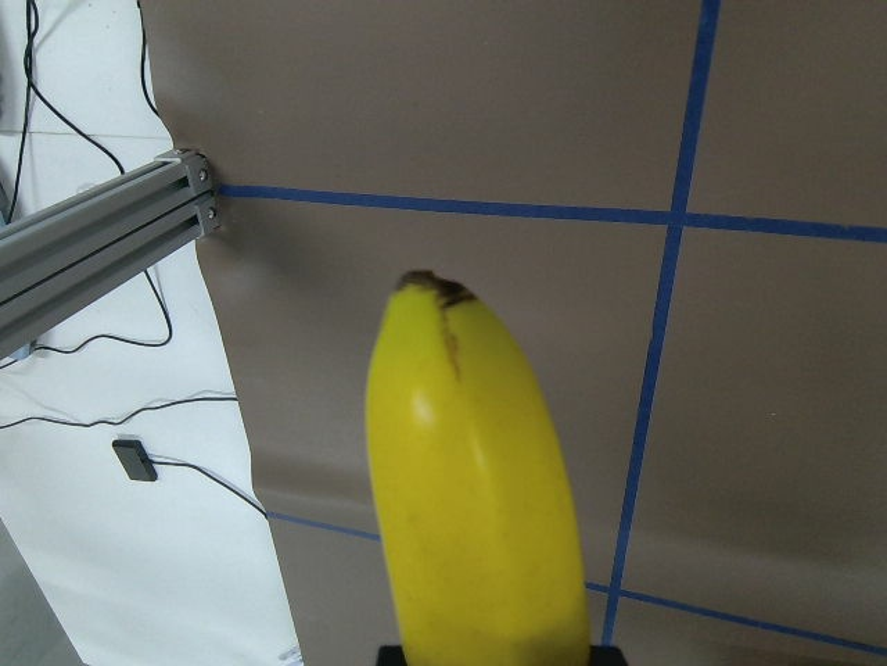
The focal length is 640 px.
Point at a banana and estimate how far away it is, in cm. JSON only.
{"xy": [476, 512], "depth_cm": 13.1}
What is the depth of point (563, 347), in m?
0.518
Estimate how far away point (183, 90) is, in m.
0.500
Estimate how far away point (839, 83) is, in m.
0.372
